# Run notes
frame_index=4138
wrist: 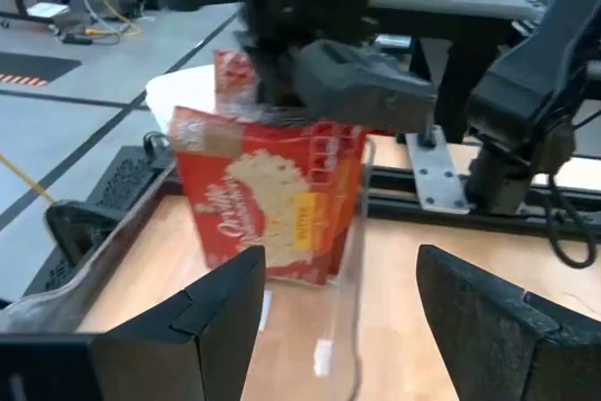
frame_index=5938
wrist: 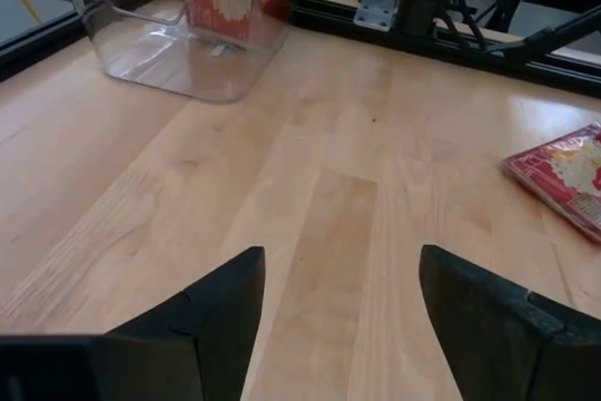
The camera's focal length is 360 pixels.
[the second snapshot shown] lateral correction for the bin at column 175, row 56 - Left.
